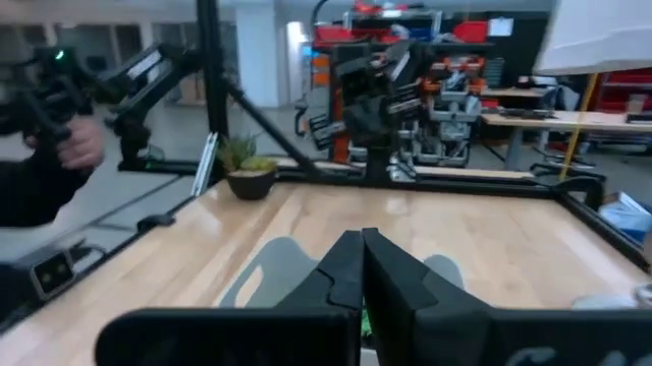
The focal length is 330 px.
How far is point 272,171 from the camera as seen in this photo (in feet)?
2.09

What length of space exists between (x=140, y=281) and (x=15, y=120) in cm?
27.8

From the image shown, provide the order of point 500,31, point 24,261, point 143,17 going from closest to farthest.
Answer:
point 24,261, point 500,31, point 143,17

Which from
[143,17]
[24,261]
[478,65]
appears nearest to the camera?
[24,261]

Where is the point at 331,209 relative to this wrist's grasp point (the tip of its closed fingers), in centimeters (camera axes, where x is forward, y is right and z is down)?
(50.0, -0.4, 2.7)

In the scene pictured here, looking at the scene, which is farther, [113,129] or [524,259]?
[113,129]

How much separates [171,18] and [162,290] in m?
4.32

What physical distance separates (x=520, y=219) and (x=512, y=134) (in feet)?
6.78

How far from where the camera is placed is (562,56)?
0.22m

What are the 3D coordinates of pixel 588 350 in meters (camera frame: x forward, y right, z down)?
(0.035, 0.028, 0.018)

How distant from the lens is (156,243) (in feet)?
1.61

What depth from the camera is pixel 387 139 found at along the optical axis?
0.68 m

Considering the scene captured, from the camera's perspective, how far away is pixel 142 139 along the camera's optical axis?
0.79m

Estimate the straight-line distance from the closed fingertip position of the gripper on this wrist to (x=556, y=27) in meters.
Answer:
0.23

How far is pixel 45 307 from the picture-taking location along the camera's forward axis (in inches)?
14.27

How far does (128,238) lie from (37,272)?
15.2 cm

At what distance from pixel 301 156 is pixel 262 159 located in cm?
10.8

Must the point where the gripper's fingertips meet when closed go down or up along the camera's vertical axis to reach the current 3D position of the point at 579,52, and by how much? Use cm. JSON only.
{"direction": "up", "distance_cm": 10.0}

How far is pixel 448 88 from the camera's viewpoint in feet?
6.59

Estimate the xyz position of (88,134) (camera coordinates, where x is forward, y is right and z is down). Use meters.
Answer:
(0.497, -0.365, -0.077)

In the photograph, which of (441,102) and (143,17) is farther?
(143,17)

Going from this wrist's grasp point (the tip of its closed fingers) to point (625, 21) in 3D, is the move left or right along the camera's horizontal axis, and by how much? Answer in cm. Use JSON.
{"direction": "right", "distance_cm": 14.4}

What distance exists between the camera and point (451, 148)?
2154 millimetres

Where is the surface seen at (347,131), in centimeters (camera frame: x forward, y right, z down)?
(54.4, 3.3, -8.8)

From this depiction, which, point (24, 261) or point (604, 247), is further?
point (604, 247)

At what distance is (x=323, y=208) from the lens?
2.012 ft

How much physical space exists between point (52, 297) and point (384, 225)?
0.45 metres
